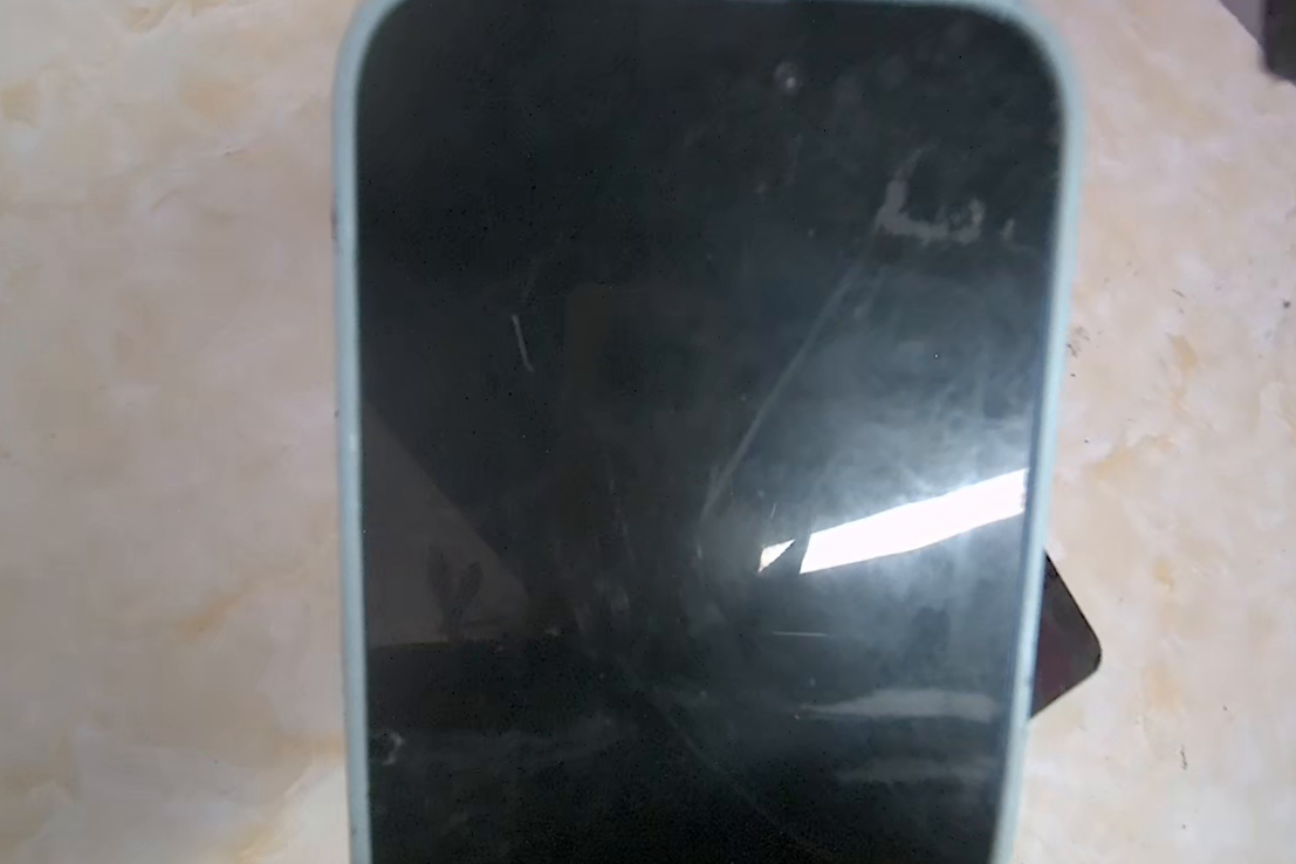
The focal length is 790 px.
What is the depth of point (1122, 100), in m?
0.444
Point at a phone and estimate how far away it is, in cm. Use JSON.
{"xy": [706, 192], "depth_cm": 7.5}
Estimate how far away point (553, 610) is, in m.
0.083
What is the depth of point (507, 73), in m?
0.073
